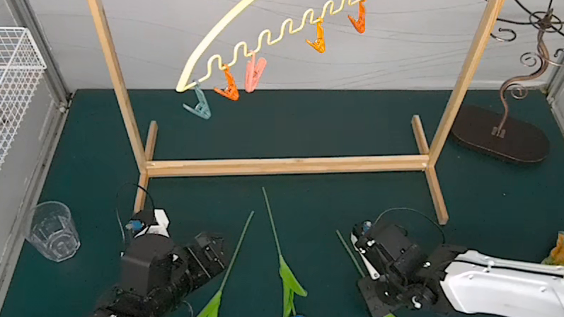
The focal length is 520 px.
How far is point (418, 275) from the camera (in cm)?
66.8
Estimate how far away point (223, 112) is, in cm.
78.2
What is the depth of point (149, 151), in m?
1.11
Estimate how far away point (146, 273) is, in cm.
65.1
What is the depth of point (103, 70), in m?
0.84
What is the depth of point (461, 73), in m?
0.89
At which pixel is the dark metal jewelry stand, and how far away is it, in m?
(483, 129), 1.145 m
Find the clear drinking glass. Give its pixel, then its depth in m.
(52, 232), 0.982 m
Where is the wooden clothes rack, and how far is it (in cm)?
(150, 165), 106.3 cm
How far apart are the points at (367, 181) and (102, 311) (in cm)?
58.9
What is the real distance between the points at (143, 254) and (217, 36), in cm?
29.9
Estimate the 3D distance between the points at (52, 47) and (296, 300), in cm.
78.3
